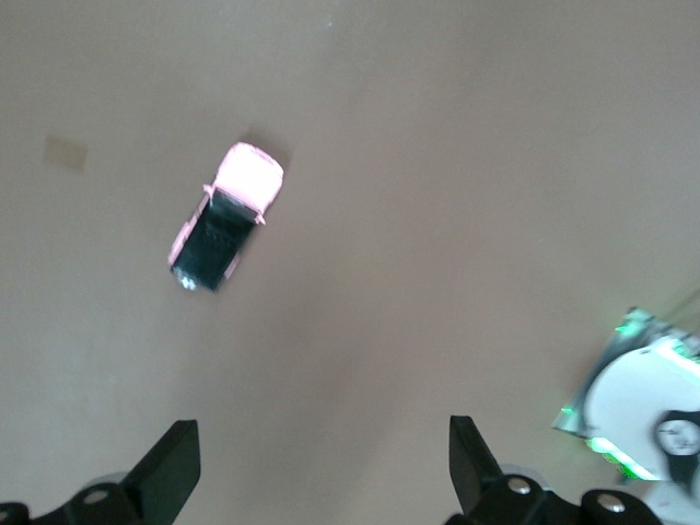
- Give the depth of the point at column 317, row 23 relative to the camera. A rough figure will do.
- About 36 cm.
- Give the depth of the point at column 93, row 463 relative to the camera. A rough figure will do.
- About 43 cm.
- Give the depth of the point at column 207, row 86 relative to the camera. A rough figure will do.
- About 36 cm.
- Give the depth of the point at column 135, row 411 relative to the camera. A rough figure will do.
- About 43 cm.
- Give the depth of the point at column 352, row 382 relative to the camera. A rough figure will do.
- About 48 cm.
